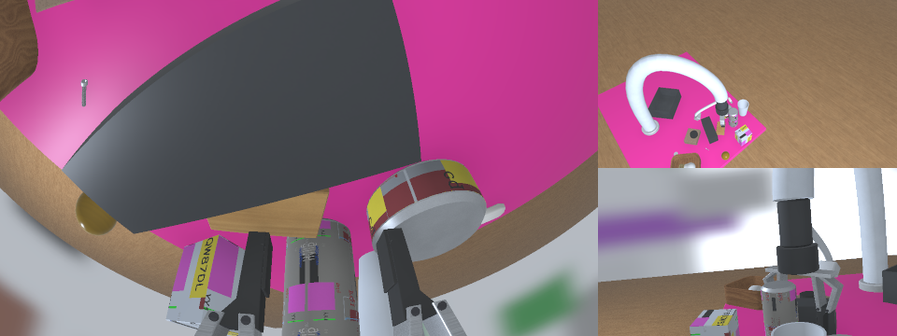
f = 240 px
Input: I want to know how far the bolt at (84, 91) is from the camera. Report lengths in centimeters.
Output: about 10.0cm
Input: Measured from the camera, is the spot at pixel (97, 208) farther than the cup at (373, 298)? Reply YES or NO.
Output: NO
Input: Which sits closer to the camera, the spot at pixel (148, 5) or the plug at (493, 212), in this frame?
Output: the spot at pixel (148, 5)
